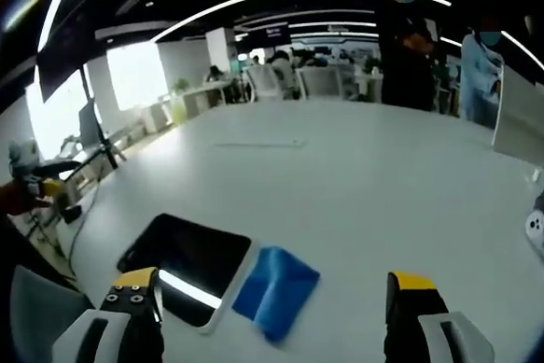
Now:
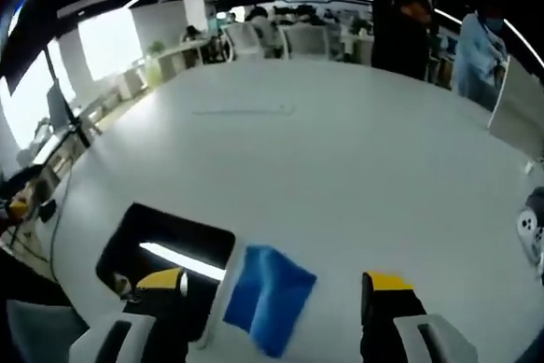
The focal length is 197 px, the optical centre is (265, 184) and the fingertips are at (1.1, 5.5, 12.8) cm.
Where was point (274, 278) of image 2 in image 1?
[281, 270]
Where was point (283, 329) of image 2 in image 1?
[285, 316]
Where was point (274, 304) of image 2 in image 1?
[279, 292]
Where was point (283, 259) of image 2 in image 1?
[290, 258]
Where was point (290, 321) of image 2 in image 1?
[293, 310]
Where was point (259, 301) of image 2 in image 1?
[266, 293]
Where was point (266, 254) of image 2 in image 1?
[275, 253]
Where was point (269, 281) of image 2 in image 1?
[276, 273]
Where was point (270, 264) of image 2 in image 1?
[278, 260]
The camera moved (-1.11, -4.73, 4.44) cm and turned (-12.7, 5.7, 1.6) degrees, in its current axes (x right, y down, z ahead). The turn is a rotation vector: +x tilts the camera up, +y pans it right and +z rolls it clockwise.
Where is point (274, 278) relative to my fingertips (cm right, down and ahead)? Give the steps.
In image 1: (281, 270)
Lens distortion: small
Without the rotation = (281, 270) rotated by (12.7, -5.7, -1.6) degrees = (263, 221)
Parallax in y = 221 - 278 = -57 px
Pixels from centre = 221 - 184 = 37 px
Depth = (focal length · move down - pixels from centre · move ahead) / parallax = (197 · (-4.73) - 37 · 4.44) / (-57) = (-931.81 - 164.28) / (-57) = -1096.09 / (-57) = 19.2 cm
Right of the camera ≈ 1.0 cm
Down from the camera ≈ 9.8 cm
Offset = (right, down, depth) - fingertips = (1.0, 9.8, 19.2) - (1.1, 5.5, 12.8) = (-0.1, 4.3, 6.4) cm
Would closing now pinch that exact spot? no
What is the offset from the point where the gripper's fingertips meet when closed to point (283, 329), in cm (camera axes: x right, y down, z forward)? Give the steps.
In image 1: (285, 316)
Lens distortion: too large to triangulate
Depth ≈ 16.0 cm
Right of the camera ≈ 1.8 cm
Down from the camera ≈ 14.7 cm
Offset = (right, down, depth) - fingertips = (1.8, 14.7, 16.0) - (1.1, 5.5, 12.8) = (0.7, 9.2, 3.2) cm
Would closing now pinch that exact spot? no
